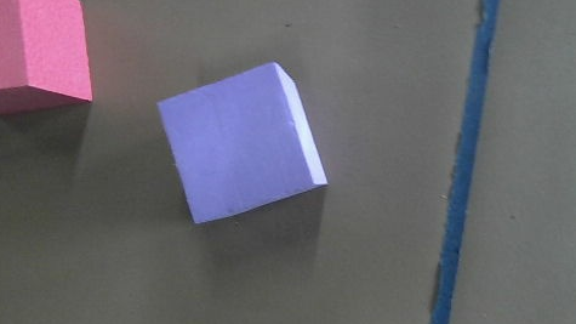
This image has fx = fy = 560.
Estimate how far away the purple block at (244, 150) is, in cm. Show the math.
Actual size ≈ 6.1 cm
Edges: (221, 81), (262, 205)
Size in pixels = √((262 - 221)² + (205 - 81)²) = 131 px
Distance from the camera = focal length · actual size / size in pixels = 560 · 6.1 / 131 = 26.1 cm
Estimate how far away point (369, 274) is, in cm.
31.4
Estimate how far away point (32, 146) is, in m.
0.333
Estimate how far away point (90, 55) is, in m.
0.331
